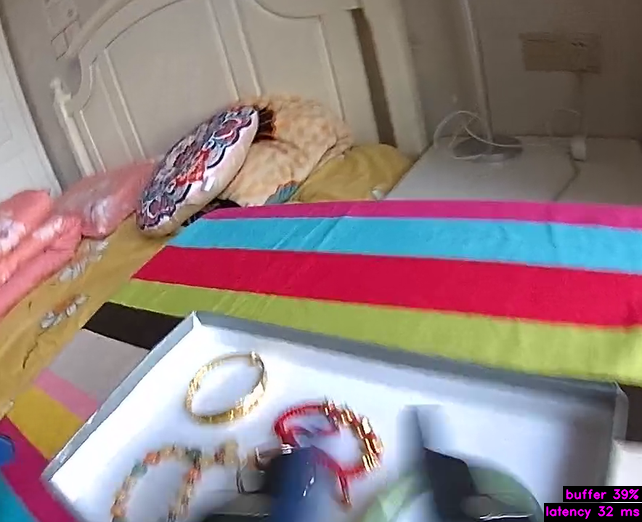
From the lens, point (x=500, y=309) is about 28.9 cm away.
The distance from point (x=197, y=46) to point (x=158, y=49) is 17.6 cm.
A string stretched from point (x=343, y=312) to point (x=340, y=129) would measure 87.9 cm.
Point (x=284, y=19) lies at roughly 106.4 cm from the camera.
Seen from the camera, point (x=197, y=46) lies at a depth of 123.1 cm.
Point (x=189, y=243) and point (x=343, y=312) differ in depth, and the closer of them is point (x=343, y=312).
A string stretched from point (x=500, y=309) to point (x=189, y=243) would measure 39.3 cm.
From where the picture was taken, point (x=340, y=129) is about 112.9 cm away.
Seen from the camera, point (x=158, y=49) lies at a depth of 129.9 cm.
